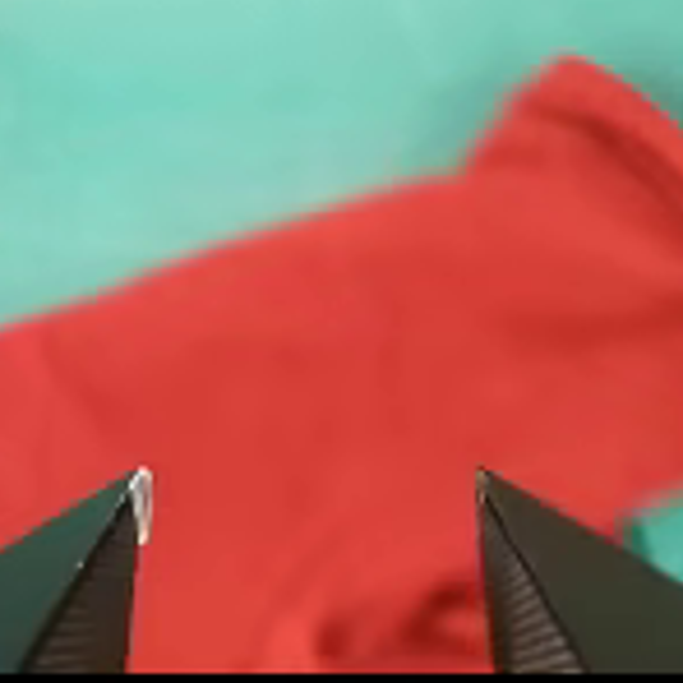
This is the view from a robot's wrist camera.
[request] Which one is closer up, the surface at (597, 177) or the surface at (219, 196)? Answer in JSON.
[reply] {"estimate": "surface at (597, 177)"}
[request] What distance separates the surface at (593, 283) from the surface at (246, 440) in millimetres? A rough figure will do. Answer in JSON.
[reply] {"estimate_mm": 116}
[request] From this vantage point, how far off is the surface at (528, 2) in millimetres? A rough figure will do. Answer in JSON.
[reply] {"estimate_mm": 331}
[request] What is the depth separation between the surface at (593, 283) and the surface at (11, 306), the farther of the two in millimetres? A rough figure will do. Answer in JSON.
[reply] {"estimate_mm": 74}
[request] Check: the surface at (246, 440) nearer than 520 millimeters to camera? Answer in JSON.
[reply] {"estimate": true}
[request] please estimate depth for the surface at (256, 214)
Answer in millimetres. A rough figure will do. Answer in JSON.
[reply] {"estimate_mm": 353}
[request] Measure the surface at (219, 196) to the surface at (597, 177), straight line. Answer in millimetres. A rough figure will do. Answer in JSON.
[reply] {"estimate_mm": 125}
